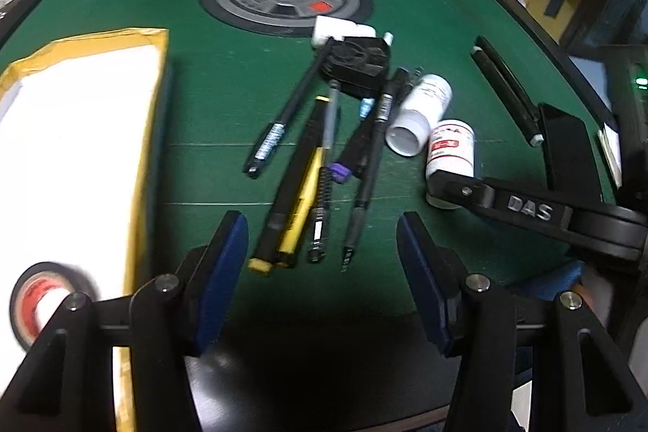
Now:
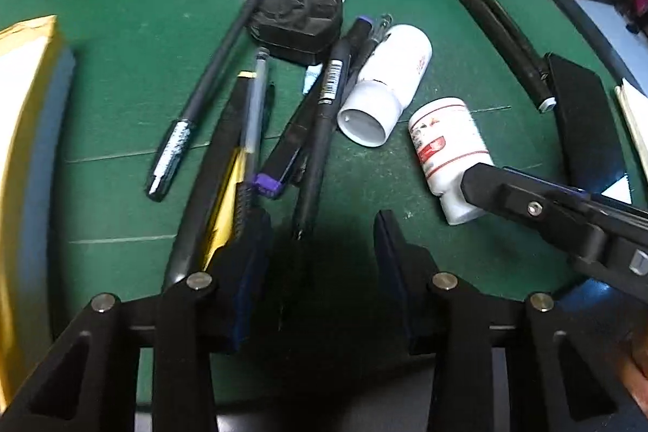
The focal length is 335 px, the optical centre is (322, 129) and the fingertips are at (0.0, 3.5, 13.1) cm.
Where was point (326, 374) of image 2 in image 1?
[373, 306]
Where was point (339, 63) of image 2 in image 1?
[389, 97]
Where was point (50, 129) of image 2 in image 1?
[161, 119]
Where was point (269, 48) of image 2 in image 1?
[338, 82]
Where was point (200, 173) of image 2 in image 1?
[291, 162]
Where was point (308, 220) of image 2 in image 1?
[367, 198]
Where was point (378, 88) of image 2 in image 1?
[415, 115]
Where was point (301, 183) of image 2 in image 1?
[362, 175]
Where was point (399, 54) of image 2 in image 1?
[429, 94]
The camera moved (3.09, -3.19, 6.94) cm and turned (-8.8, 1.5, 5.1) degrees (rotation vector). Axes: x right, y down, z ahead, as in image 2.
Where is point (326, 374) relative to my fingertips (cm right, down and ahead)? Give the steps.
In image 1: (373, 306)
Lens distortion: too large to triangulate
Estimated depth ≈ 11.3 cm
Right of the camera ≈ 0.2 cm
Down from the camera ≈ 10.2 cm
Offset = (right, down, depth) − fingertips = (0.2, 10.2, 11.3) − (0.0, 3.5, 13.1) = (0.2, 6.7, -1.8) cm
Between the fingers? no
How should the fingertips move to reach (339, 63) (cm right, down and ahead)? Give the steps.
In image 1: (389, 97)
Lens distortion: small
Without the rotation = (389, 97) rotated by (8.8, -1.5, -5.1) degrees = (376, 39)
Parallax in x = 376 − 339 = 37 px
Pixels from centre = 376 − 322 = 54 px
Depth = (focal length × move right − pixels from centre × move ahead) / parallax = (335 × 3.09 − 54 × 6.94) / 37 = (1035.15 − 374.76) / 37 = 660.39 / 37 = 17.8 cm
Right of the camera = (x − centre x) × depth / focal length = (339 − 322) × 17.8 / 335 = 0.9 cm
Down from the camera = (y − centre y) × depth / focal length = (63 − 129) × 17.8 / 335 = -3.5 cm
Offset = (right, down, depth) − fingertips = (0.9, -3.5, 17.8) − (0.0, 3.5, 13.1) = (0.9, -7.0, 4.7) cm
Between the fingers? no
